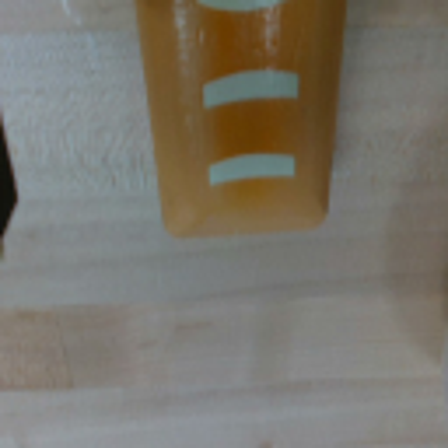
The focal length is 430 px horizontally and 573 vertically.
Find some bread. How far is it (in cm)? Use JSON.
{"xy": [243, 113], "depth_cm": 9.1}
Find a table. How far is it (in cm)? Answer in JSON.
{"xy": [229, 334], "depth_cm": 15.9}
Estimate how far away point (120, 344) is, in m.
0.160
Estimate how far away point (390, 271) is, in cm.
14.7
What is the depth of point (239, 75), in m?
0.087
